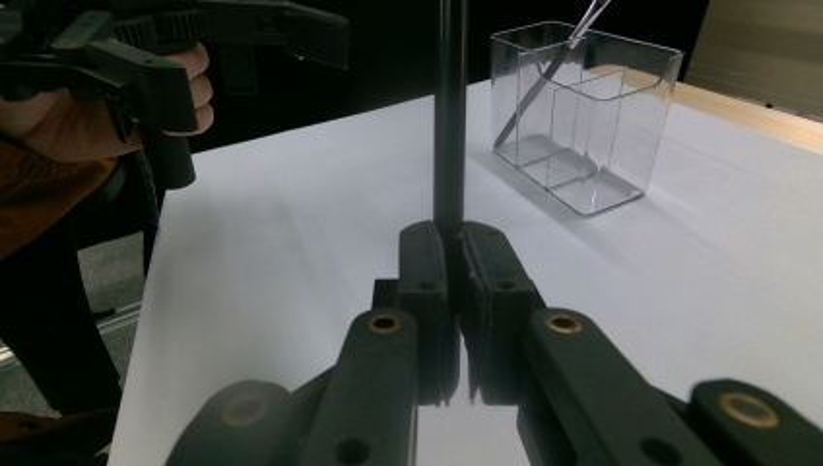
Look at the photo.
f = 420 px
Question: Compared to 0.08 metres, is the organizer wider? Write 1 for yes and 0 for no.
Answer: 1

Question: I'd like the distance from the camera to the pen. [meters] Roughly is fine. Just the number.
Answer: 0.08

